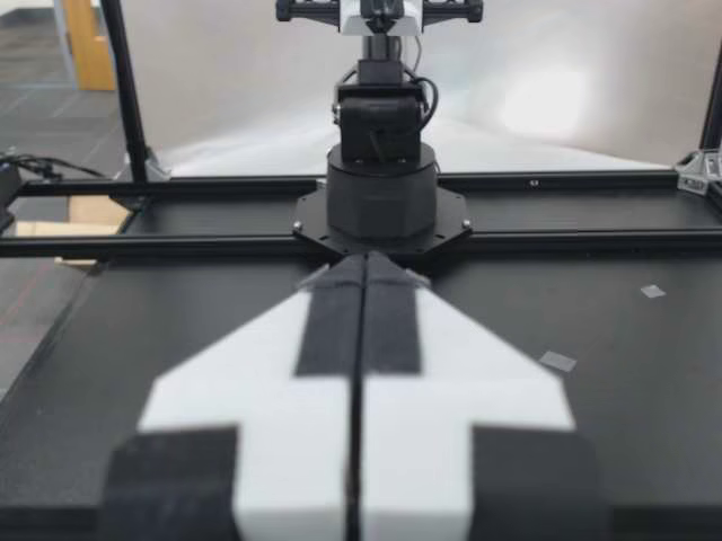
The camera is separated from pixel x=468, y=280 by 75.7 cm.
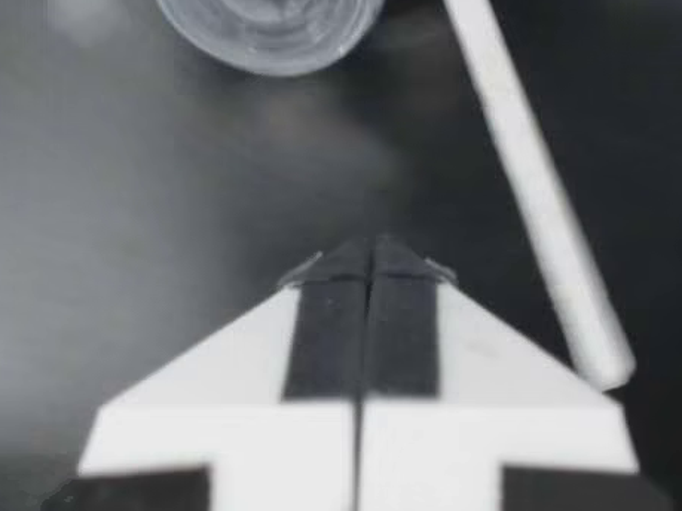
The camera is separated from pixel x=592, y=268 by 22.6 cm.
